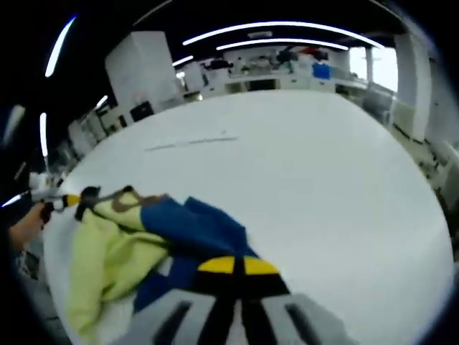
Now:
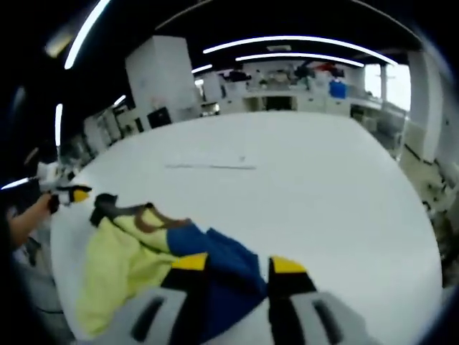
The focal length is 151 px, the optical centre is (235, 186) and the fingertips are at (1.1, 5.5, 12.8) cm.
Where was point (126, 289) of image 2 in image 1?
[103, 275]
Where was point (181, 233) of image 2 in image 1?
[156, 209]
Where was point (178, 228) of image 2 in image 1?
[154, 204]
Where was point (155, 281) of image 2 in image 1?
[132, 263]
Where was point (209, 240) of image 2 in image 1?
[188, 213]
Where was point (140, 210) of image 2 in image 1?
[119, 195]
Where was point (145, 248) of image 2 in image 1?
[124, 231]
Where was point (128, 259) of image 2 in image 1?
[106, 243]
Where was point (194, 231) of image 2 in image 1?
[171, 204]
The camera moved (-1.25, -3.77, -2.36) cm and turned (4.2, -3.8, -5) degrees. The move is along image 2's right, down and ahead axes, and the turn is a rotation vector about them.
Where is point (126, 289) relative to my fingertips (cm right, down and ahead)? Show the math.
Match in image 1: (103, 275)
Lens distortion: too large to triangulate
Depth ~ 14.1 cm
Right of the camera ~ -16.4 cm
Down from the camera ~ 15.4 cm
From the fingertips = (right, down, depth) - fingertips = (-16.4, 15.4, 14.1) - (1.1, 5.5, 12.8) = (-17.5, 9.9, 1.3) cm
Would the fingertips close on that exact spot? no
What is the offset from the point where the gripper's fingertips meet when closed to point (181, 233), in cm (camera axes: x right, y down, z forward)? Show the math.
Match in image 1: (156, 209)
Lens distortion: too large to triangulate
Depth ~ 18.9 cm
Right of the camera ~ -7.4 cm
Down from the camera ~ 6.5 cm
From the fingertips = (right, down, depth) - fingertips = (-7.4, 6.5, 18.9) - (1.1, 5.5, 12.8) = (-8.5, 1.0, 6.1) cm
Would the fingertips close on that exact spot? no
